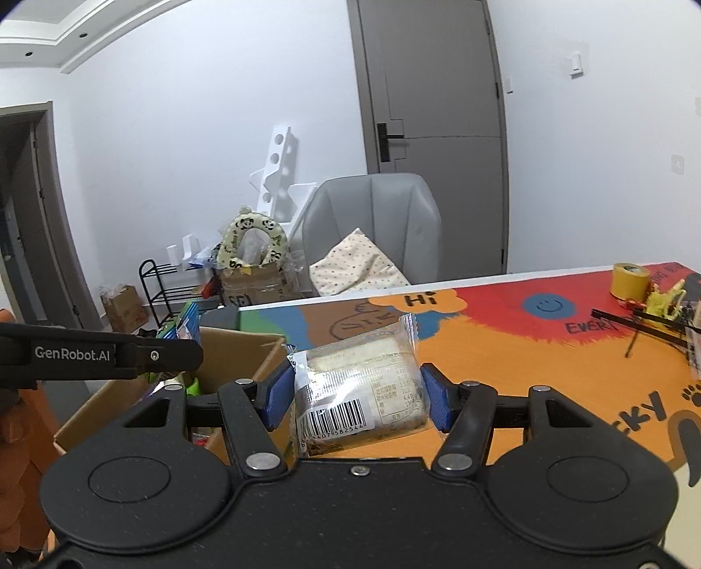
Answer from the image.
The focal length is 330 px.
The depth at the point at (543, 253) is 152cm.
From the lens, the point at (345, 282) is about 106cm away.
Of the point at (396, 83) and the point at (100, 421), the more remote from the camera is the point at (396, 83).
The distance between the lens and the point at (171, 226) is 199cm.
Between the point at (550, 157) and the point at (339, 271), the lens is nearest to the point at (339, 271).
